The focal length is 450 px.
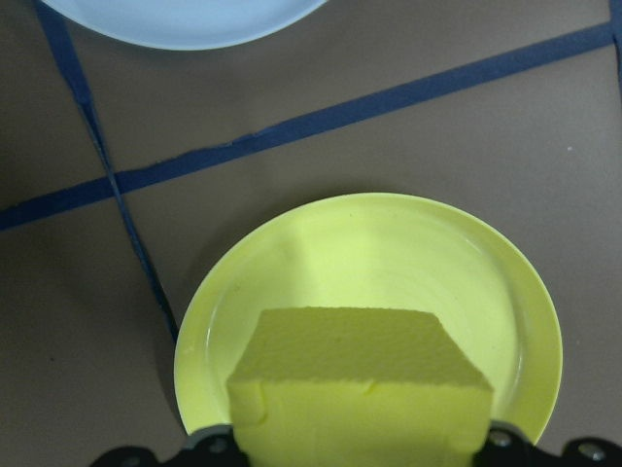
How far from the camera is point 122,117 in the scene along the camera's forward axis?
22.2cm

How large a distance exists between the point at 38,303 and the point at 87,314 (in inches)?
1.06

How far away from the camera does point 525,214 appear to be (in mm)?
237

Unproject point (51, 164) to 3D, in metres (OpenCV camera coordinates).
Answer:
(-0.132, -0.034, 0.225)

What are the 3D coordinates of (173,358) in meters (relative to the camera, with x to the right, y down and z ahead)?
(-0.079, 0.070, 0.252)

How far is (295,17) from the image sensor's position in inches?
7.70

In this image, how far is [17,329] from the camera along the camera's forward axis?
0.808 feet

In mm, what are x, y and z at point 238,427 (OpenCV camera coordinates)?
(-18, 46, 105)

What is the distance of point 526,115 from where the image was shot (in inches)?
8.83

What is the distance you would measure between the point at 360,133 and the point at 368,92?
0.020 m

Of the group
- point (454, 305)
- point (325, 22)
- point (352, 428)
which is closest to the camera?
point (352, 428)

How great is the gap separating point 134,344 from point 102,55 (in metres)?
0.151

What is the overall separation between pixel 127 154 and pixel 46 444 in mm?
182

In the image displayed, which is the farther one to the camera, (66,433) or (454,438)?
(66,433)

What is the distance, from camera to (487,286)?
0.243 meters

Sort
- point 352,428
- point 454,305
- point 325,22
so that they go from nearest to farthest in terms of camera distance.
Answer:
point 352,428
point 325,22
point 454,305

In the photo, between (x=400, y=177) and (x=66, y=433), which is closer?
(x=400, y=177)

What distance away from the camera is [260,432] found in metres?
0.104

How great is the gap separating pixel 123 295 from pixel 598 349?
0.882ft

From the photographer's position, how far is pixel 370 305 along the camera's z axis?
0.808 feet

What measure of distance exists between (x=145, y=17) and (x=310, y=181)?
106mm

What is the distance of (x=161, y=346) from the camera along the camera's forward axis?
0.250 meters

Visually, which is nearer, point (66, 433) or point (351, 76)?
point (351, 76)
